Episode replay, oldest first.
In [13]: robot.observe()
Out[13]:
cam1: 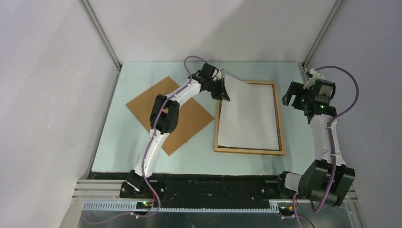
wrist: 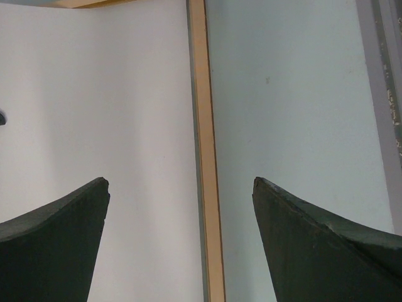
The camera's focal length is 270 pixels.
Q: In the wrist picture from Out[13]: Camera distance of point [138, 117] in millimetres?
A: 340 millimetres from the camera.
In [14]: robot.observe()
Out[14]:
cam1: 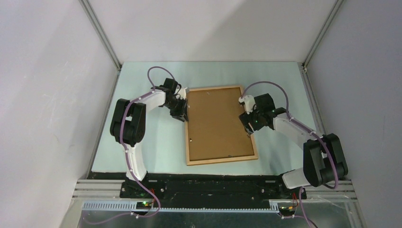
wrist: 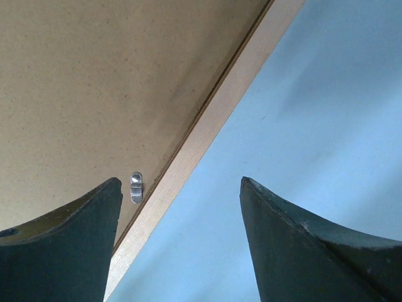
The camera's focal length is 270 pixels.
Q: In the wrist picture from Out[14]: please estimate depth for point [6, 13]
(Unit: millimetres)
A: I'd estimate 142 millimetres.
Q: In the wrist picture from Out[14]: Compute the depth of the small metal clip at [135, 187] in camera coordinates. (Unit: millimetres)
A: Around 183 millimetres.
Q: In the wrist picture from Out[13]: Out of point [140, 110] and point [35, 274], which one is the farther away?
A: point [140, 110]
